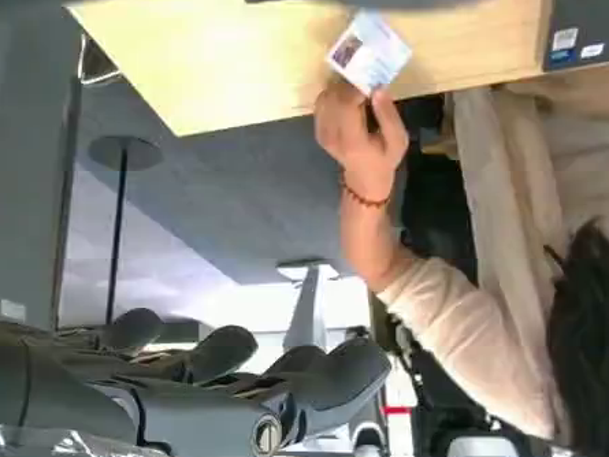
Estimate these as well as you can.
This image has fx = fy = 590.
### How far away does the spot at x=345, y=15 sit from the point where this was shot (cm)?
50.2

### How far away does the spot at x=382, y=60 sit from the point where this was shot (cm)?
52.0

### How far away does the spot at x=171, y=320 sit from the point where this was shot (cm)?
552.9

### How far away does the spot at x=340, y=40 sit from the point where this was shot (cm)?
51.0

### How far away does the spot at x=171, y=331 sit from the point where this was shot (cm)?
551.7

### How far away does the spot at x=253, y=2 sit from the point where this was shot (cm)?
45.6

